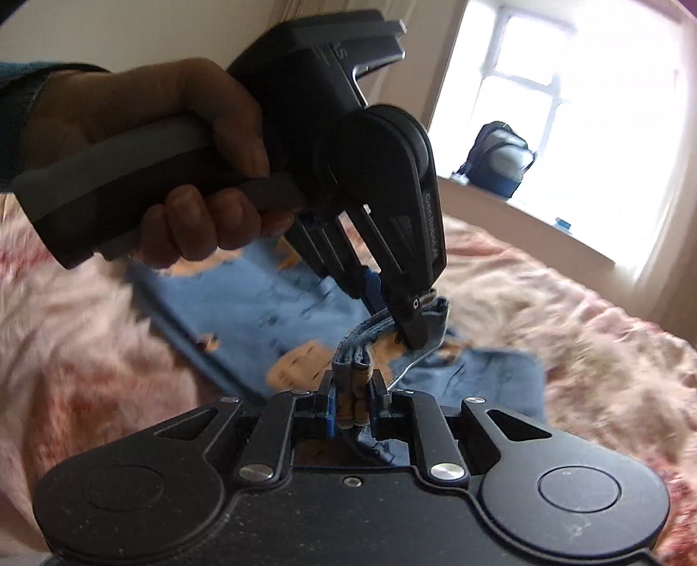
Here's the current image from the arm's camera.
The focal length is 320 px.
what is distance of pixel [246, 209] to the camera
Relative to the camera, pixel [246, 209] sits at a depth of 129mm.
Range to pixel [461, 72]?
The z-distance from the camera to pixel [461, 72] is 1537mm.
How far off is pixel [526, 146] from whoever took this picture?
The estimated depth of pixel [526, 146] from the camera is 1451mm.
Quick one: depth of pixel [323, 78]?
Seen from the camera, pixel [323, 78] lies at a depth of 108mm.
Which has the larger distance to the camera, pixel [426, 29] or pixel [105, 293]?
Between pixel [426, 29] and pixel [105, 293], the more distant from the lens is pixel [426, 29].
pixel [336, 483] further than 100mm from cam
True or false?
False.
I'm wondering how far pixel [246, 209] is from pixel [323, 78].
Taking depth into account, pixel [323, 78] and pixel [246, 209] are 63mm apart.
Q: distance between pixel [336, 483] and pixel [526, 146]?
Measured point to point, pixel [336, 483] and pixel [526, 146] are 1893mm apart.
